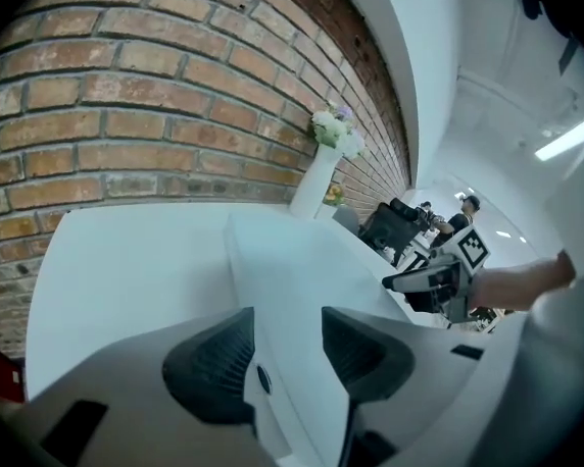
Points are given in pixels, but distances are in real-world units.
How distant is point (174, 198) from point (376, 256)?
64.3 centimetres

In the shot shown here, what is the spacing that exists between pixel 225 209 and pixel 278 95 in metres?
0.313

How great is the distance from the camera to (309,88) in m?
0.326

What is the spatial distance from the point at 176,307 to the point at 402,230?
5.902 ft

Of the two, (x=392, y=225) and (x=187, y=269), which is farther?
(x=392, y=225)

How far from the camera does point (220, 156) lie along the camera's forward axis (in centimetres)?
31.2

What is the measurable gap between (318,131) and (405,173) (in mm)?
2052

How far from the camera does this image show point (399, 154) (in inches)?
44.07

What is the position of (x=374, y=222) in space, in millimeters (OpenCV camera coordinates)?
(893, -115, 1564)

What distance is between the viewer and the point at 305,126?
40.5 centimetres

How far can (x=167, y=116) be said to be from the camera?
0.193 meters

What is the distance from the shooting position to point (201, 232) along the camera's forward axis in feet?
0.890

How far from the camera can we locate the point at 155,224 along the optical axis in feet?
0.753

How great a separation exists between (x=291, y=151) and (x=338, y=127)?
0.152 m

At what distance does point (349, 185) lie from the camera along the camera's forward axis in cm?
82.5

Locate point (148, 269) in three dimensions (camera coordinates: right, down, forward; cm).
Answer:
(-19.8, 5.1, 16.5)

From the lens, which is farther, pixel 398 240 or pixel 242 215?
pixel 398 240

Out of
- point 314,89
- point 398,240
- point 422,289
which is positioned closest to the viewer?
point 422,289

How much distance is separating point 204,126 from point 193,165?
0.086m

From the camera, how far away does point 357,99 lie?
451 mm

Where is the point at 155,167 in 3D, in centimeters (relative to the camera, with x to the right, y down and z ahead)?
(-27.1, -13.0, 23.3)

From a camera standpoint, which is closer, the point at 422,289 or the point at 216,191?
the point at 422,289

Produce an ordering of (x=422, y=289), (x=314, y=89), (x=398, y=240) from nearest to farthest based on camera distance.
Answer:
1. (x=422, y=289)
2. (x=314, y=89)
3. (x=398, y=240)
